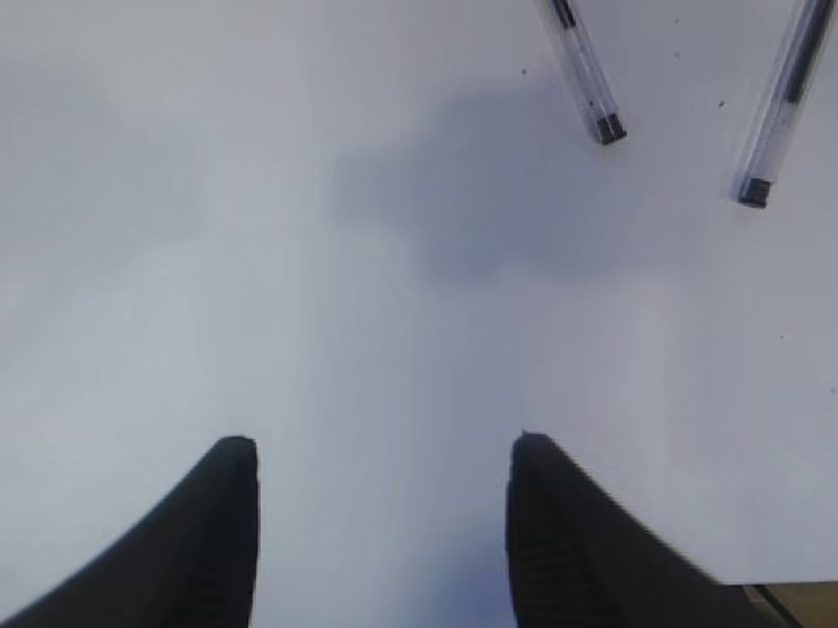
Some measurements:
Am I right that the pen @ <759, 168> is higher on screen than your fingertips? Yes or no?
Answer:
yes
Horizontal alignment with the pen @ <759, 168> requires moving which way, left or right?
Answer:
right
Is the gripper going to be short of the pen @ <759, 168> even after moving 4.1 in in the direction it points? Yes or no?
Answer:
yes
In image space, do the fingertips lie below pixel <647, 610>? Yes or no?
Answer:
no
